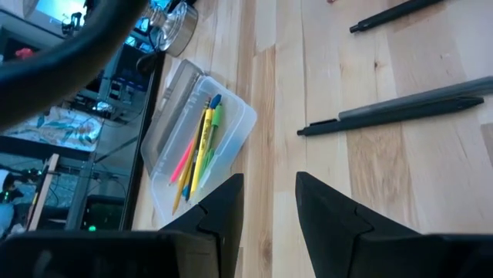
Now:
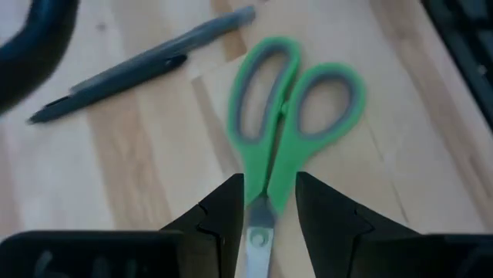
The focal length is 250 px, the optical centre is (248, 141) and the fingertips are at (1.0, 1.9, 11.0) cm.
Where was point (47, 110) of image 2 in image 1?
[311, 127]
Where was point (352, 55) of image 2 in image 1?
out of view
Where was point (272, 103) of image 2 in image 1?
out of view
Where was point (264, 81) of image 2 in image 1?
out of view
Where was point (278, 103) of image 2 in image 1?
out of view
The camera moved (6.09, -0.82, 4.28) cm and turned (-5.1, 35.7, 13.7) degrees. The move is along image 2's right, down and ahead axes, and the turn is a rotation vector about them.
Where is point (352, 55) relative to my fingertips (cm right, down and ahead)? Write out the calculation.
In image 1: out of view, so can't triangulate
Depth by eye ≈ 14.3 cm
Right of the camera = (x − centre x) × depth / focal length = (352 − 248) × 14.3 / 250 = 5.9 cm
Down from the camera = (y − centre y) × depth / focal length = (55 − 141) × 14.3 / 250 = -4.9 cm
Offset = (right, down, depth) − fingertips = (5.9, -4.9, 14.3) − (1.0, 1.9, 11.0) = (4.9, -6.8, 3.3) cm
Between the fingers? no
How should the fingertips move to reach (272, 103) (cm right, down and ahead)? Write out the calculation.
In image 1: out of view, so can't triangulate
Depth by eye ≈ 14.8 cm
Right of the camera = (x − centre x) × depth / focal length = (272 − 248) × 14.8 / 250 = 1.4 cm
Down from the camera = (y − centre y) × depth / focal length = (103 − 141) × 14.8 / 250 = -2.2 cm
Offset = (right, down, depth) − fingertips = (1.4, -2.2, 14.8) − (1.0, 1.9, 11.0) = (0.4, -4.1, 3.8) cm
Between the fingers? no
